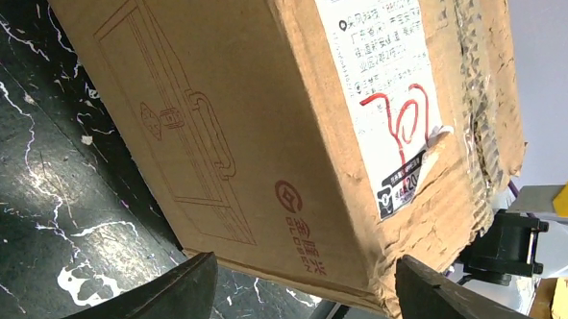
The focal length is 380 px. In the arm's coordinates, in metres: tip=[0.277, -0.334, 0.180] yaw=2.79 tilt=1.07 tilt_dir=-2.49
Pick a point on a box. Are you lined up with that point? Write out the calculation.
Box: at (276, 106)
Going straight down, the gripper lands at: (143, 231)
Gap right in the picture: about -0.023 m, after correcting for the viewing angle (in raw pixels, the point is right of the landing spot)
Gap up in the picture: about 0.056 m
Picture right, in the arm's axes = (cos(yaw), sin(yaw)) = (cos(2.79), sin(2.79)) = (-0.939, 0.344)
Picture up, in the arm's axes = (-sin(yaw), cos(yaw)) = (-0.344, -0.939)
Move = gap right * picture right + gap up * picture up = -0.023 * (-0.939, 0.344) + 0.056 * (-0.344, -0.939) = (0.002, -0.060) m
New position = tip + move = (0.277, -0.334) + (0.002, -0.060) = (0.279, -0.394) m
Distance to move = sqrt(0.002^2 + (-0.060)^2) = 0.060 m
Lined up (within 0.02 m)? 0.060 >= 0.02, so no
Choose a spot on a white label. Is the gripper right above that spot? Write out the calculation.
White label: at (372, 24)
Going straight down, the gripper lands at: (143, 231)
Gap right in the picture: about 0.006 m
Gap up in the picture: about 0.086 m
Picture right, in the arm's axes = (cos(yaw), sin(yaw)) = (cos(2.79), sin(2.79)) = (-0.939, 0.344)
Picture up, in the arm's axes = (-sin(yaw), cos(yaw)) = (-0.344, -0.939)
Move = gap right * picture right + gap up * picture up = 0.006 * (-0.939, 0.344) + 0.086 * (-0.344, -0.939) = (-0.035, -0.079) m
New position = tip + move = (0.277, -0.334) + (-0.035, -0.079) = (0.242, -0.413) m
Distance to move = sqrt((-0.035)^2 + (-0.079)^2) = 0.086 m
Lined up (within 0.02 m)? 0.086 >= 0.02, so no
